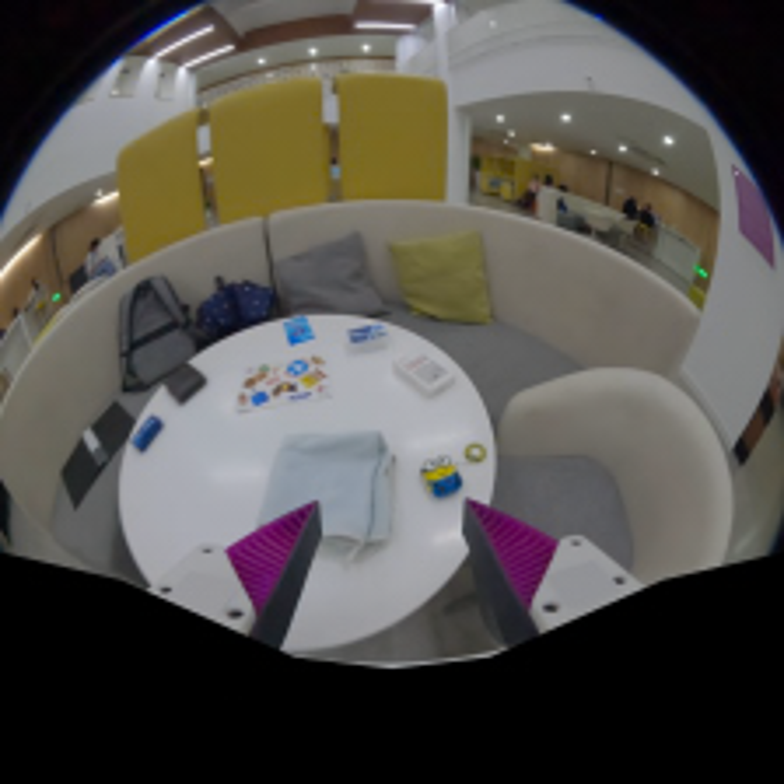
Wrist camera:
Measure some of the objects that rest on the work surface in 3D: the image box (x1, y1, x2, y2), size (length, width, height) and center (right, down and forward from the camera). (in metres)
- yellow and blue toy: [420, 455, 462, 497], [0.057, 0.054, 0.028], [0.078, 0.138, 0.470] m

